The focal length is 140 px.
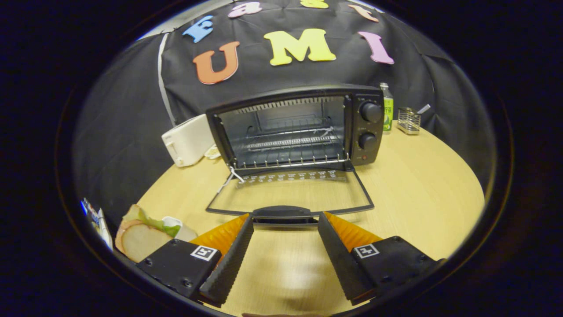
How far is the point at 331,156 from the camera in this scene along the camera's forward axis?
0.290 m

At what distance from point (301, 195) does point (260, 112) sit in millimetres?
347

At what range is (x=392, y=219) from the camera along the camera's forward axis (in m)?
0.167

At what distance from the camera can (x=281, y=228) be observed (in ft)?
0.655

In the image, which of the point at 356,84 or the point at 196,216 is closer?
the point at 196,216

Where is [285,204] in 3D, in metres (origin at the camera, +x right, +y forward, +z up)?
(0.000, 0.245, -0.080)

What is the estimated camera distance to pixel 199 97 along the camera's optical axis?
0.666 metres

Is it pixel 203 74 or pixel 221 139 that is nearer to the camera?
pixel 221 139

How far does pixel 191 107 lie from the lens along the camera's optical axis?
69.3 centimetres

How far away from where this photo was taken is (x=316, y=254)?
0.150 meters

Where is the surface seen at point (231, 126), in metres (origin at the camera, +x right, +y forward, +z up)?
(-0.120, 0.297, 0.098)

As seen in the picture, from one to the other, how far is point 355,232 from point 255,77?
817 mm

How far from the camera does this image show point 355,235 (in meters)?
0.089

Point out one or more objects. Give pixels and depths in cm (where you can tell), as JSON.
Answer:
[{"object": "small wire holder", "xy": [409, 120]}, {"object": "white appliance", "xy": [189, 139], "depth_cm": 42.1}, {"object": "dark handle", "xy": [283, 213]}, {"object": "wire rack", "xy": [290, 143]}, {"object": "green bottle", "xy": [386, 112]}, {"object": "sandwich", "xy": [143, 234]}]

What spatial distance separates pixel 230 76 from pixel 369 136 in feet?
2.550

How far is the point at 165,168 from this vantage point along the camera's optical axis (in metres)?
0.582

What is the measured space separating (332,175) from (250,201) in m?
0.182

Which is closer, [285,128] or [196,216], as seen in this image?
[196,216]
